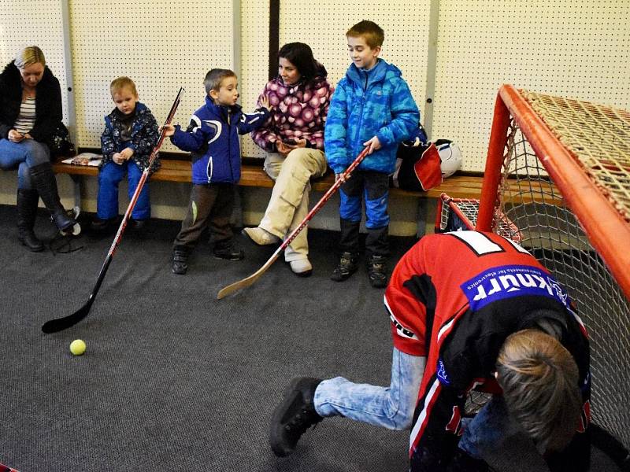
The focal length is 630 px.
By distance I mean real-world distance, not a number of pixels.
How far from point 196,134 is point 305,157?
22.6 inches

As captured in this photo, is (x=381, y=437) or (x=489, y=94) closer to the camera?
(x=381, y=437)

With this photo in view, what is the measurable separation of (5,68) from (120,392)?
2266 mm

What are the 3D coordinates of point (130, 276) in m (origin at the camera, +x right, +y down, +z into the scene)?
(-0.93, 0.20, 3.14)

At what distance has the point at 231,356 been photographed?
2.42m

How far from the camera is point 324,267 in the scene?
11.0ft

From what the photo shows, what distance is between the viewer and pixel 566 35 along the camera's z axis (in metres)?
3.35

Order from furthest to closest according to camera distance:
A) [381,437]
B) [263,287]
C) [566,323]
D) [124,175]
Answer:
1. [124,175]
2. [263,287]
3. [381,437]
4. [566,323]

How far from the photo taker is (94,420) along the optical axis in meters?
2.00

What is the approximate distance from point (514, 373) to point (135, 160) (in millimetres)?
2935

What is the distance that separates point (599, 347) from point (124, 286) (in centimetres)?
210

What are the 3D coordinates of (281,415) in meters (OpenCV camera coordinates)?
(-0.10, 0.52, 1.82)

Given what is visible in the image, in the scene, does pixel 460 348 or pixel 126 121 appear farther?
pixel 126 121

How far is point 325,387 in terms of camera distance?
174cm

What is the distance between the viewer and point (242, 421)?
203 centimetres

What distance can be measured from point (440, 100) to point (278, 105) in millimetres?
931

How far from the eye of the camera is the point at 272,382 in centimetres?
225

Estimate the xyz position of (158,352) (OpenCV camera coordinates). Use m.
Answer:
(-0.61, 0.45, 2.44)

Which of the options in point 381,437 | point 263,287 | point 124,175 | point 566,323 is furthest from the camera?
point 124,175

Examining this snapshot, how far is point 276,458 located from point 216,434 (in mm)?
219

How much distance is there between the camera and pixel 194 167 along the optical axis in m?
3.25

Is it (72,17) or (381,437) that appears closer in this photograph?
(381,437)

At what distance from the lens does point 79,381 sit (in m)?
2.22
